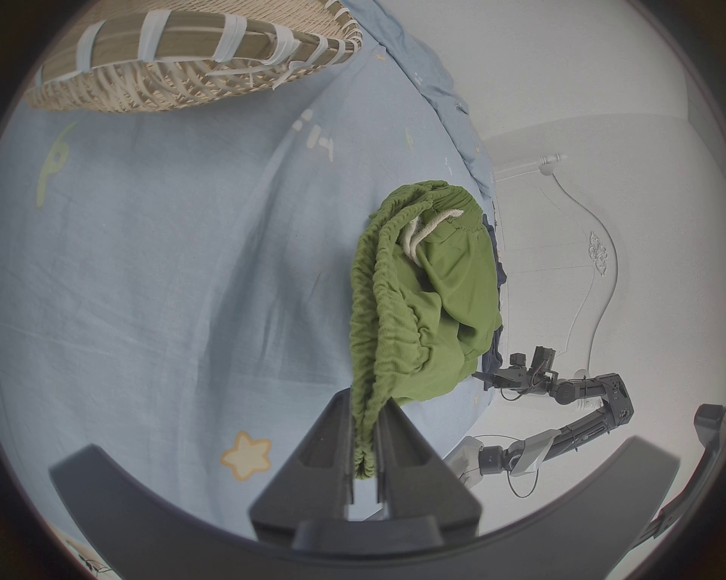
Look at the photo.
- Is the spot at x=278, y=181 farther from the camera than the spot at x=213, y=397, or is it the other way around? Return JSON.
- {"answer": "spot at x=278, y=181"}
- What depth would a depth sensor at the camera report for the spot at x=484, y=395? Measure in centimetres. Return JSON.
- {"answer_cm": 57.5}
- Estimate, in the real 3D scene, the distance from the spot at x=343, y=358 to the spot at x=432, y=115. Measure in centimetres. Return JSON.
- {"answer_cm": 63.9}
- Please tell me whether the spot at x=516, y=323 or the spot at x=197, y=323 is farther from the camera. Return JSON.
- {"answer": "spot at x=516, y=323"}
